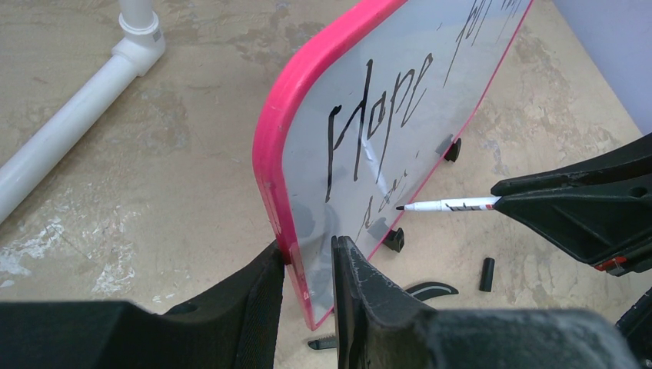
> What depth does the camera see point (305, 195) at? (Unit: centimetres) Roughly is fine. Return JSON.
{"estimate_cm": 11}
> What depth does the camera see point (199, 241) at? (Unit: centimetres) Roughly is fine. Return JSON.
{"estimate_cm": 31}
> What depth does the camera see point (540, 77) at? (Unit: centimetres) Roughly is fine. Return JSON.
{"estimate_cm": 55}
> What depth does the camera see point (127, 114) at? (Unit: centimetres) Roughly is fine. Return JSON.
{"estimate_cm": 32}
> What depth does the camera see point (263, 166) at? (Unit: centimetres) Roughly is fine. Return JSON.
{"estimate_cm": 8}
